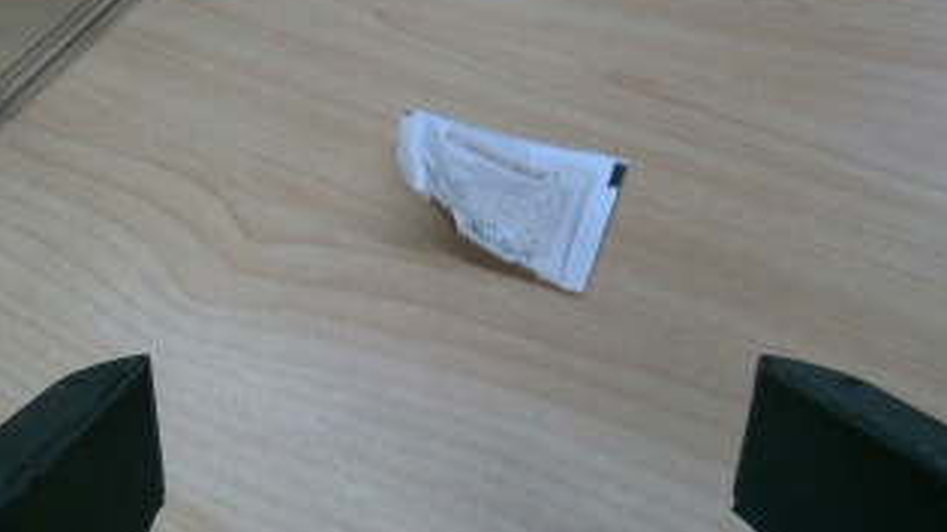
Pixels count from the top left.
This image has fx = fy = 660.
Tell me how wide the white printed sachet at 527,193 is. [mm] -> 59
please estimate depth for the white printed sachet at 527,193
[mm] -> 184
